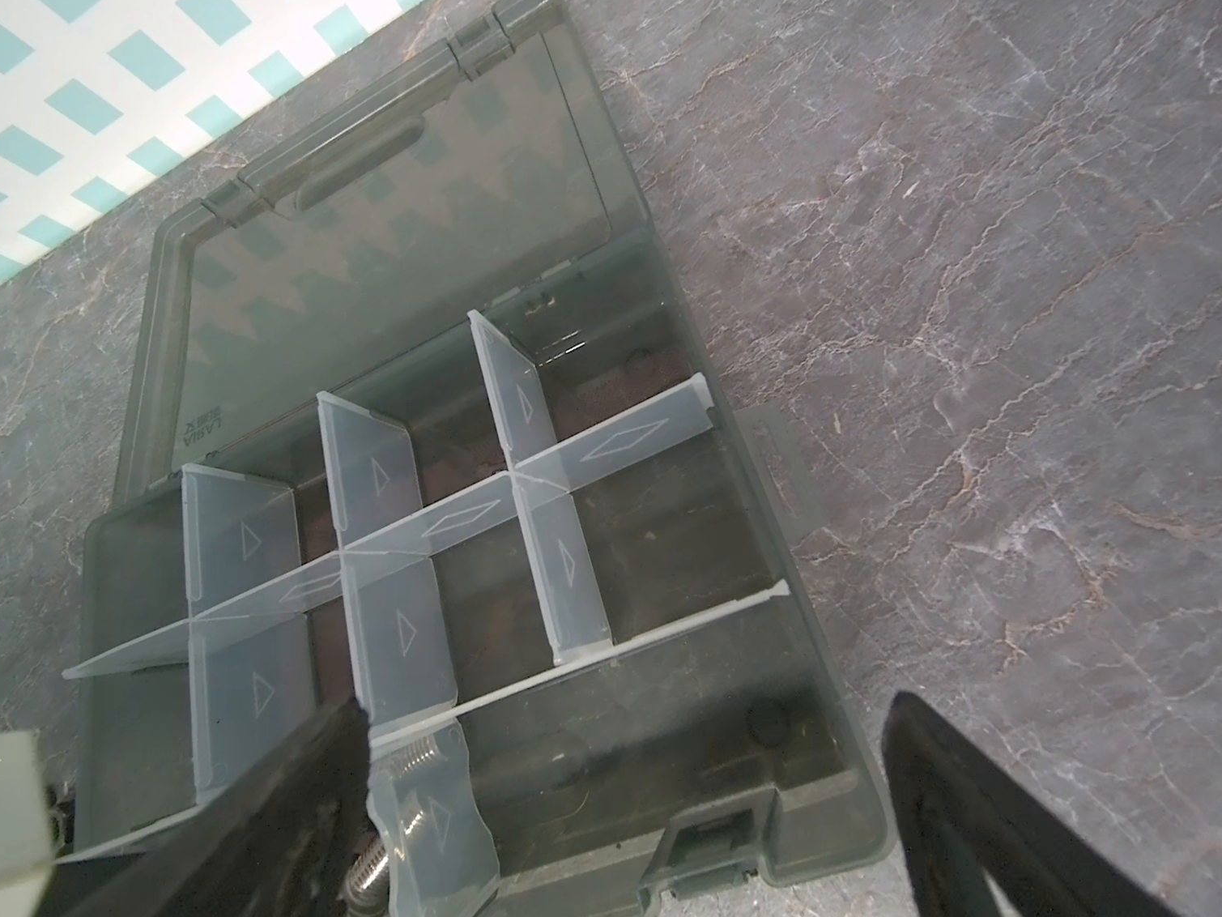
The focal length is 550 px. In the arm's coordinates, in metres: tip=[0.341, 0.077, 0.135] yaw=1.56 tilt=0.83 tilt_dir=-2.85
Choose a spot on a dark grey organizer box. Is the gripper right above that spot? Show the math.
Dark grey organizer box: pixel (700, 699)
Where the gripper would land: (724, 670)
Offset right in the image: about -0.010 m
Offset up in the image: about -0.010 m
Image right, in the arm's axes = (cos(yaw), sin(yaw)) = (cos(1.56), sin(1.56)) = (0.011, 1.000)
Image up, in the arm's axes = (-sin(yaw), cos(yaw)) = (-1.000, 0.011)
Move = offset right * image right + offset up * image up = -0.010 * (0.011, 1.000) + (-0.010) * (-1.000, 0.011) = (0.010, -0.010) m
Goal = tip + move = (0.341, 0.077) + (0.010, -0.010) = (0.351, 0.067) m
Length of the move = sqrt(0.010^2 + (-0.010)^2) = 0.014 m
Lined up (within 0.02 m)? 0.014 < 0.02, so yes
